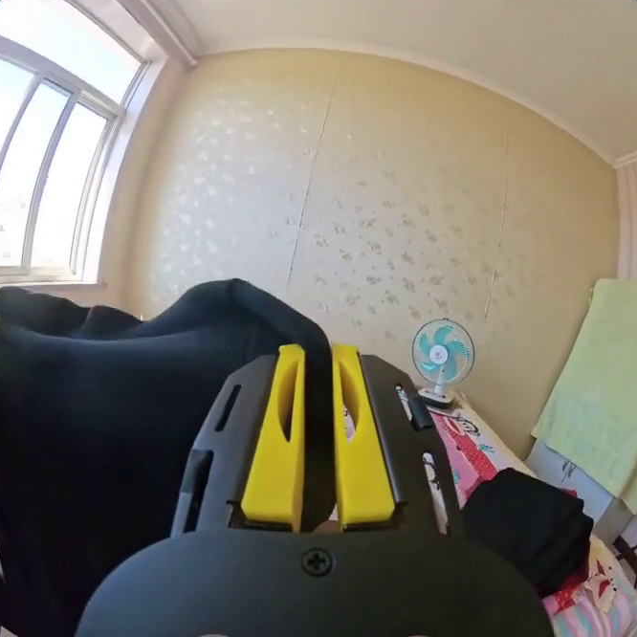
how far away is the spot at (94, 214) from the camera in this shot
A: 77 cm
B: 151 cm
B

how far away is the spot at (492, 280) from the camera in this shot
A: 267 cm
B: 158 cm
C: 451 cm
D: 760 cm
B

how far away is the spot at (347, 118) from the camera in this shot
A: 158 cm
B: 108 cm
C: 231 cm
A

how far away is the spot at (375, 314) from the camera in this shot
A: 345 cm
B: 169 cm
B

how far away is the spot at (546, 318) from the camera in this shot
A: 155 cm
B: 249 cm
A

how far away is the spot at (527, 378) from the camera in this shot
A: 160 cm
B: 77 cm
C: 331 cm
A

